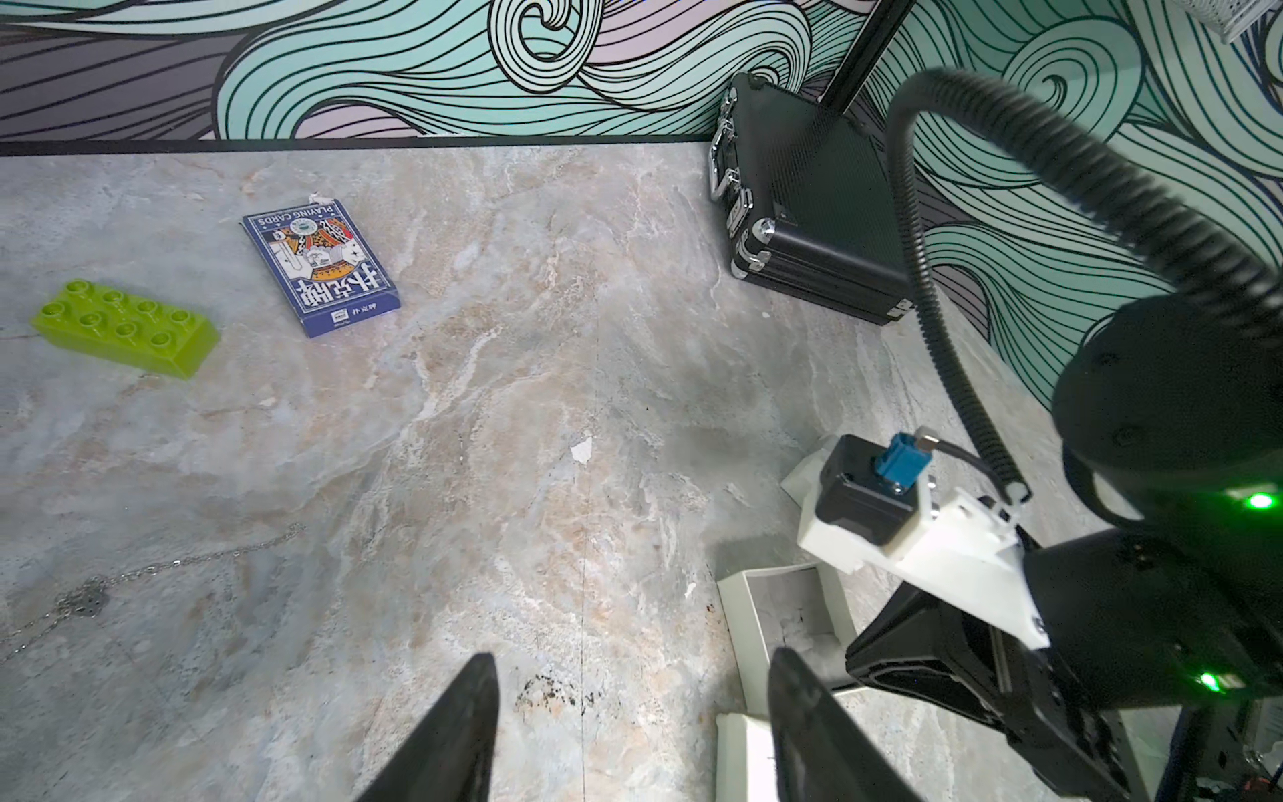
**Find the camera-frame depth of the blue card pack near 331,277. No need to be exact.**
That's 297 millimetres.

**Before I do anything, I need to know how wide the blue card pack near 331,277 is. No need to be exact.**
60 millimetres, roughly.

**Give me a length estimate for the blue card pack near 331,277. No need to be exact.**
That's around 91 millimetres.

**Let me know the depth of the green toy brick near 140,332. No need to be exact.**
Estimated at 245 millimetres.

